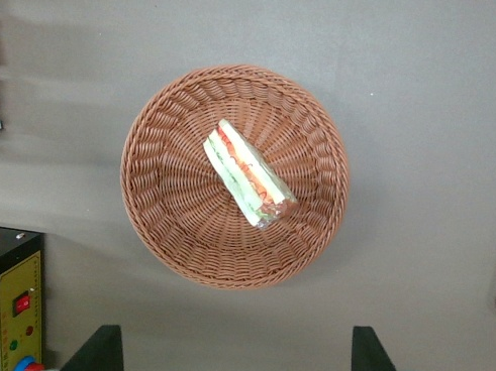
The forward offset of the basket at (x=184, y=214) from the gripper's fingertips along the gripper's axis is 0.395 m.
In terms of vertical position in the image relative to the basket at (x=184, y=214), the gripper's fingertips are further down.
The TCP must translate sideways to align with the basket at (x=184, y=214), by 0.106 m left.
